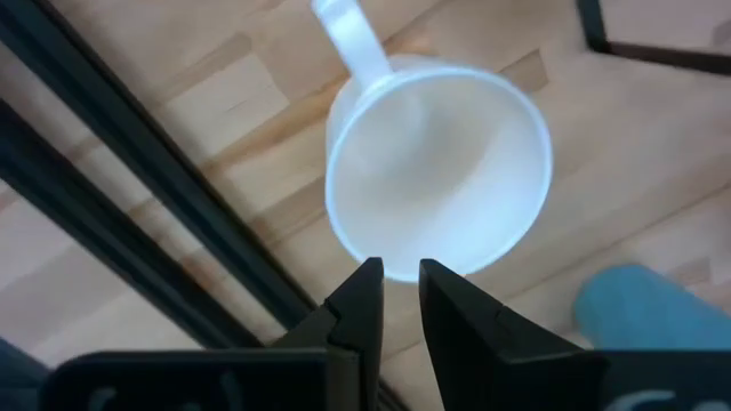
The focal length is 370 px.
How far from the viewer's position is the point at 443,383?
83 millimetres

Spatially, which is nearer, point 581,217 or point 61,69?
point 61,69

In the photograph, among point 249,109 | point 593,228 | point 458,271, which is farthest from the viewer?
point 593,228

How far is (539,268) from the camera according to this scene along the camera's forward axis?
0.28m

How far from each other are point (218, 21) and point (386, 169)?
4.61 inches

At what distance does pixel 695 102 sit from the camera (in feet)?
0.77

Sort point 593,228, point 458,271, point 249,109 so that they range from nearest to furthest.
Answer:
point 458,271 < point 249,109 < point 593,228

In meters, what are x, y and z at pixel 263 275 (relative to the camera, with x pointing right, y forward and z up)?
(-0.065, 0.230, -0.041)

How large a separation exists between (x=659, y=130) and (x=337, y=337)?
274 millimetres

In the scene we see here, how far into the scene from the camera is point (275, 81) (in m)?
0.20

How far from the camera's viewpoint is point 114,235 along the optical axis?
20.7 cm

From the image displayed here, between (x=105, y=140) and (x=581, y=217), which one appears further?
(x=581, y=217)

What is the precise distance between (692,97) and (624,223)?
0.09 m

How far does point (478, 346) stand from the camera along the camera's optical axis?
64mm

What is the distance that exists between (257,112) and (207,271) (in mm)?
112

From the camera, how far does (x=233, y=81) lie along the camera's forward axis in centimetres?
19.6

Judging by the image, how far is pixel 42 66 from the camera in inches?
6.54

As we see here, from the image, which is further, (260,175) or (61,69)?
(260,175)

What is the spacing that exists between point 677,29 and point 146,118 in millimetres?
302

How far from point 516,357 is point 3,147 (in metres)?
0.24

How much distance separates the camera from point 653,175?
254mm

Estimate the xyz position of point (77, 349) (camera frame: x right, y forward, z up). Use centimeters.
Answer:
(-20.5, 25.7, -9.9)

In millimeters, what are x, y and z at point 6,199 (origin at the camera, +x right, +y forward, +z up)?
(-201, 203, 6)
